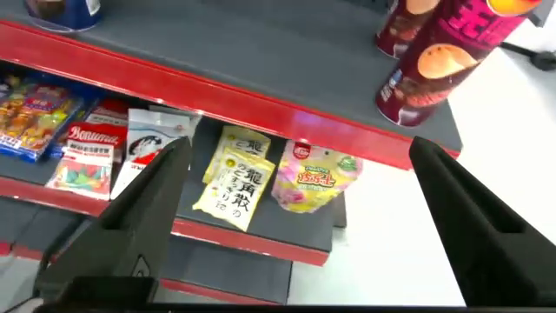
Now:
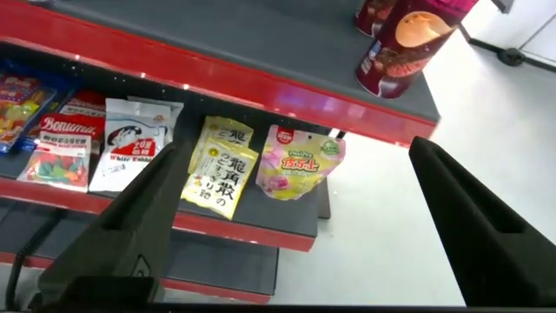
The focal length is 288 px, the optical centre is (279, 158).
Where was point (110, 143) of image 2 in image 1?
[132, 152]
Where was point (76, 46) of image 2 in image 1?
[98, 74]
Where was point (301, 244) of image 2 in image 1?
[314, 258]
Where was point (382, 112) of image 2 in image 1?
[399, 140]
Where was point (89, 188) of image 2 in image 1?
[110, 196]
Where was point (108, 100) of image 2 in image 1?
[130, 110]
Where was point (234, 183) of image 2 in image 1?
[250, 194]
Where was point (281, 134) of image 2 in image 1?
[298, 149]
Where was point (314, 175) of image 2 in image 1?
[331, 190]
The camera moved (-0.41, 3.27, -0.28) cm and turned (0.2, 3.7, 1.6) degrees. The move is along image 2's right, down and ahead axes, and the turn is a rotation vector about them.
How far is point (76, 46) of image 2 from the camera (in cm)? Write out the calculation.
Same point in image 1: (98, 74)
Lens distortion: small
With the camera's turn undone = (98, 74) rotated by (-0.2, -3.7, -1.6) degrees = (69, 77)
Parallax in y = 77 - 46 = 31 px
Pixels from centre = 77 - 158 = -81 px
Depth = (focal length * move down - pixels from centre * move ahead) / parallax = (288 * 3.27 - (-81) * (-0.28)) / 31 = (941.76 - 22.68) / 31 = 919.08 / 31 = 29.6 cm
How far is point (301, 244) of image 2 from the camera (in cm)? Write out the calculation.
Same point in image 1: (314, 258)
Lens distortion: small
With the camera's turn undone = (314, 258) rotated by (-0.2, -3.7, -1.6) degrees = (298, 258)
Parallax in y = 258 - 244 = 14 px
Pixels from centre = 258 - 158 = 100 px
Depth = (focal length * move down - pixels from centre * move ahead) / parallax = (288 * 3.27 - 100 * (-0.28)) / 14 = (941.76 - (-28)) / 14 = 969.76 / 14 = 69.3 cm
